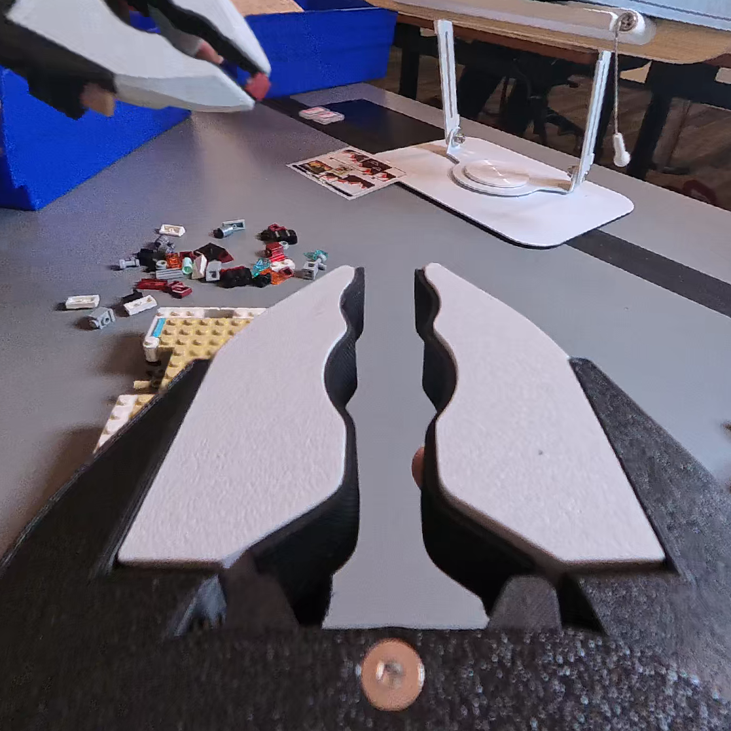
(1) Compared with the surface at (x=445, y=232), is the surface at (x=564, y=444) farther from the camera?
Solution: no
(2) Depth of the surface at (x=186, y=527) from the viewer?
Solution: It's roughly 71 mm from the lens.
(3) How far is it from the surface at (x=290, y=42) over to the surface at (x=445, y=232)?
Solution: About 408 mm.
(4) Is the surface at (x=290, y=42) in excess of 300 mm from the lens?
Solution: yes
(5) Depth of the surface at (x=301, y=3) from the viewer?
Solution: Looks like 823 mm.
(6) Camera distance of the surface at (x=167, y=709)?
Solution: Its depth is about 52 mm.
